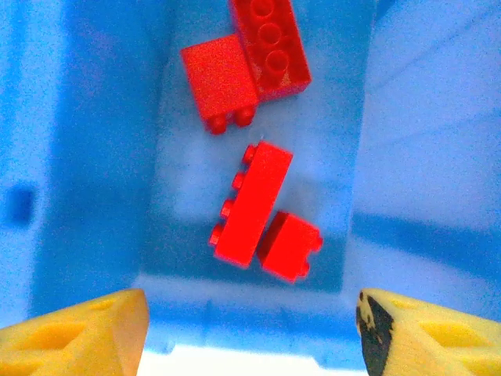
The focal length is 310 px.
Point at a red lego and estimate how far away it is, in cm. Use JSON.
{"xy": [246, 213], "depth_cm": 16.0}
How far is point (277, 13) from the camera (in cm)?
17.0
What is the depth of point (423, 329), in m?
0.07
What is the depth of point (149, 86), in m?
0.16
